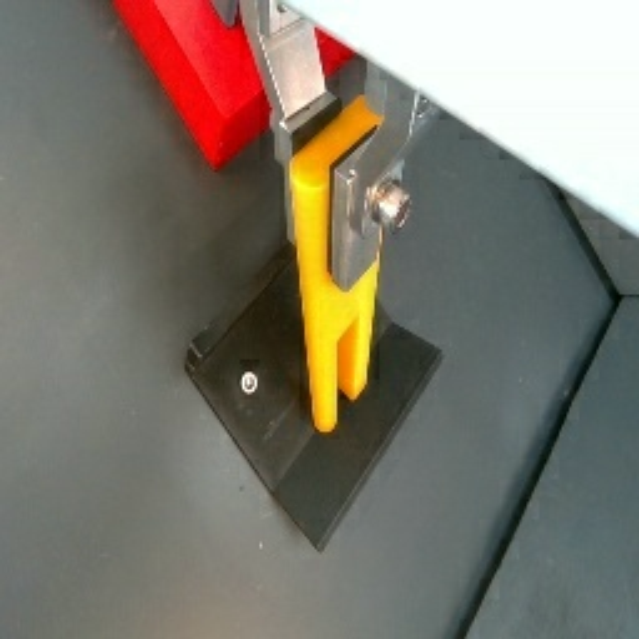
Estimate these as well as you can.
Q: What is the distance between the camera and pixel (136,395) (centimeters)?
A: Approximately 21.9 centimeters
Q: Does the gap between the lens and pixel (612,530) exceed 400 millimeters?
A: No
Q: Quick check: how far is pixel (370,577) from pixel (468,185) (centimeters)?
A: Approximately 24.2 centimeters
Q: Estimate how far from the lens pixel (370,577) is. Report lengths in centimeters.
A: Approximately 25.2 centimeters
